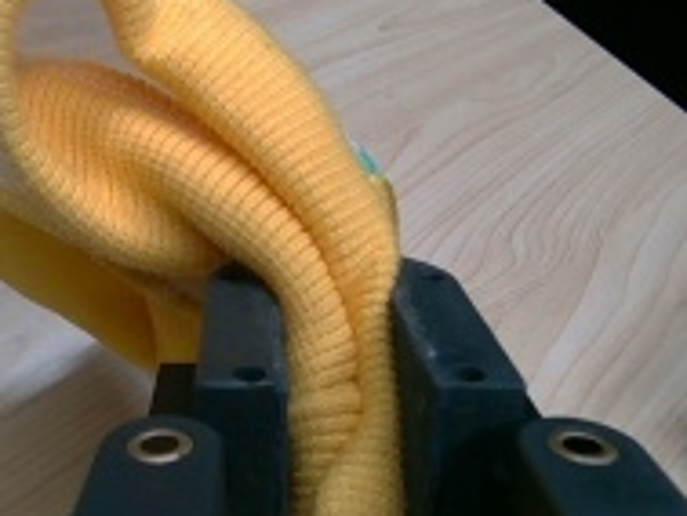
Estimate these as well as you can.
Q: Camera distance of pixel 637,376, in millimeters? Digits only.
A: 336
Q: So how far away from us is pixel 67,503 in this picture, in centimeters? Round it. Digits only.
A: 23
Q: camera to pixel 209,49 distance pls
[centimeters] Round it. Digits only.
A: 9
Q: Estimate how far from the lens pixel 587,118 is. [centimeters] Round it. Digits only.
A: 43
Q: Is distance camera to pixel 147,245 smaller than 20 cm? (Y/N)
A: Y
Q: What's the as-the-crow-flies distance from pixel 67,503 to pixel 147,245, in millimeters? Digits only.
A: 164
